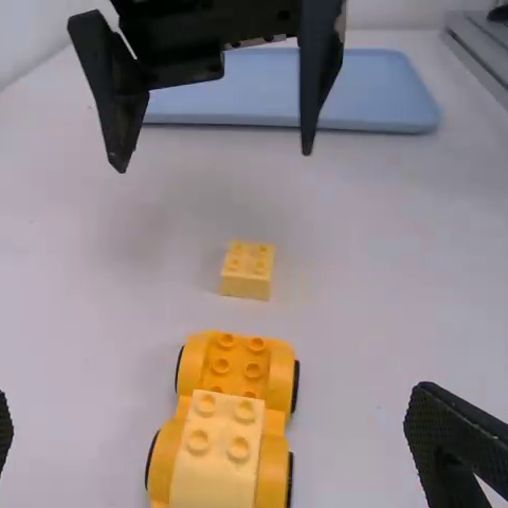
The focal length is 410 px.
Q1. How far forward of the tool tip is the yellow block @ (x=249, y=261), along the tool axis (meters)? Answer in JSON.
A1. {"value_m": 0.175}

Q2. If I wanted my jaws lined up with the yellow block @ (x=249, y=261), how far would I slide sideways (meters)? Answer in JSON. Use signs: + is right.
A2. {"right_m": 0.027}

